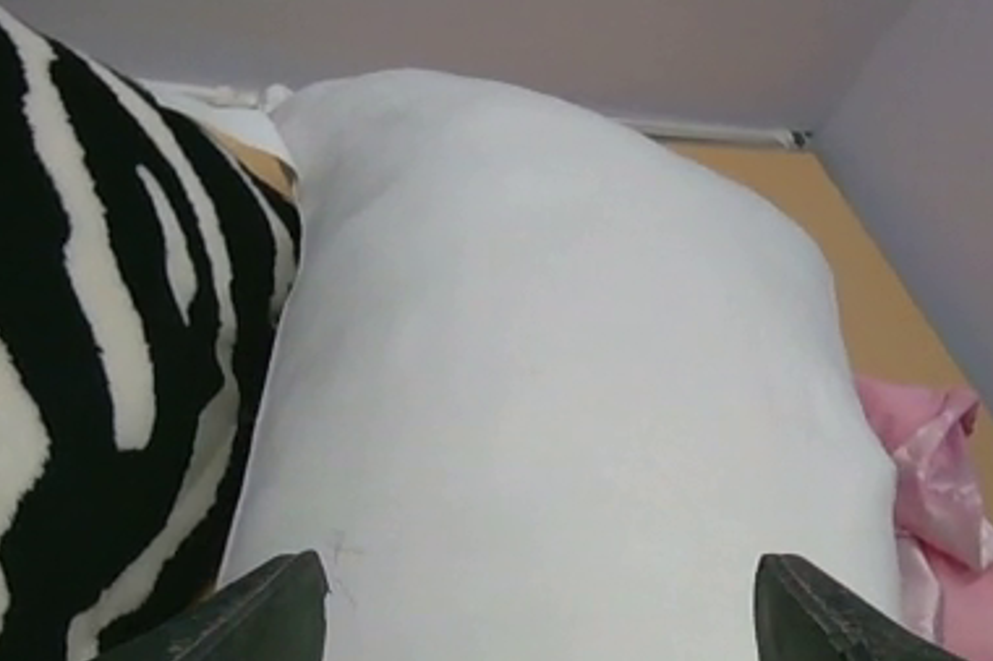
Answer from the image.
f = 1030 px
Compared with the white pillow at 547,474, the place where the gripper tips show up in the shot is lower.
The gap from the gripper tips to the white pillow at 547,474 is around 19.0 cm.
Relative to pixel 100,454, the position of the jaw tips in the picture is lower.
